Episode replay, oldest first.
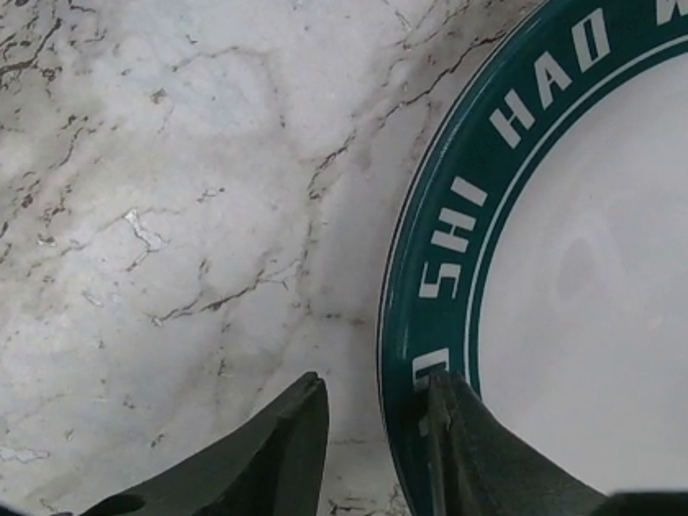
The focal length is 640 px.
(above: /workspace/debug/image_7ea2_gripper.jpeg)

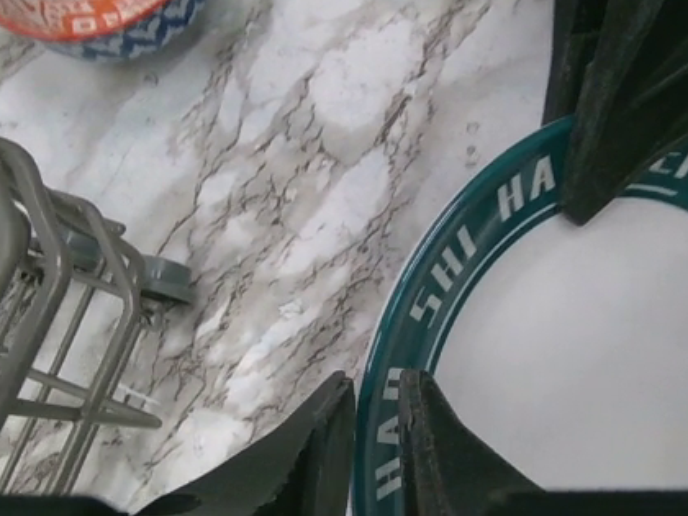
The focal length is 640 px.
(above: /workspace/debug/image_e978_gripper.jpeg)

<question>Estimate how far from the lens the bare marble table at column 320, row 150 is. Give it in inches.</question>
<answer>12.5in</answer>
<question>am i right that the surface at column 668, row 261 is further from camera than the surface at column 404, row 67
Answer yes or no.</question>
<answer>no</answer>
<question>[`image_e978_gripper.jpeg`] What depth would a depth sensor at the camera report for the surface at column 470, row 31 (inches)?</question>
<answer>12.7in</answer>
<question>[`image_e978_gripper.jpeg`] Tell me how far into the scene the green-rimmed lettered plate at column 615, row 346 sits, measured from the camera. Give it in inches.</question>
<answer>7.6in</answer>
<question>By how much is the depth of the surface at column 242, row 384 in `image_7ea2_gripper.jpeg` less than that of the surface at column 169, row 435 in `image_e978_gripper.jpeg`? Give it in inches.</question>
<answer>4.7in</answer>
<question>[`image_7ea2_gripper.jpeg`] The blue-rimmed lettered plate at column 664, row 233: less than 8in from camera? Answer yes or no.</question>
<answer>yes</answer>
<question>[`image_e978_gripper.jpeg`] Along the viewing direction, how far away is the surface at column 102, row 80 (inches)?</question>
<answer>13.8in</answer>
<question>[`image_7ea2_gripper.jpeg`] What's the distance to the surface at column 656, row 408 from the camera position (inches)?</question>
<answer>6.8in</answer>
